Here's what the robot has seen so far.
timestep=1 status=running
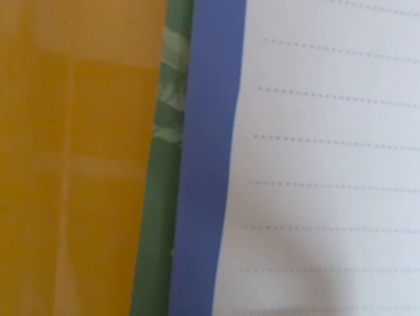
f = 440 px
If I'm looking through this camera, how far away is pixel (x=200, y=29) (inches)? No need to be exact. 3 inches.
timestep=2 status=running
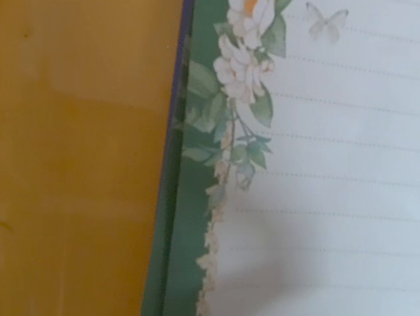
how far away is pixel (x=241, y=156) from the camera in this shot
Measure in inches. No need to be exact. 4 inches.
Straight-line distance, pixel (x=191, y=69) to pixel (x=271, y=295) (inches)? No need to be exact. 2 inches.
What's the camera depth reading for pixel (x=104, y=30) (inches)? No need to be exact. 4 inches.
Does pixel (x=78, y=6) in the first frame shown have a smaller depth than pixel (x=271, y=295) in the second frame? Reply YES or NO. YES.
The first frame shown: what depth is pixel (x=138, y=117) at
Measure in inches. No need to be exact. 4 inches.
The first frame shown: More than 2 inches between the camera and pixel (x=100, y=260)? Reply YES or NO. YES.
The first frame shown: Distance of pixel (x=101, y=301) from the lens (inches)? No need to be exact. 4 inches.
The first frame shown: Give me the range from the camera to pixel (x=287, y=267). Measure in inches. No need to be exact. 4 inches.
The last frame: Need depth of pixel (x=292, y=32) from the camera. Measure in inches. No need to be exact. 4 inches.
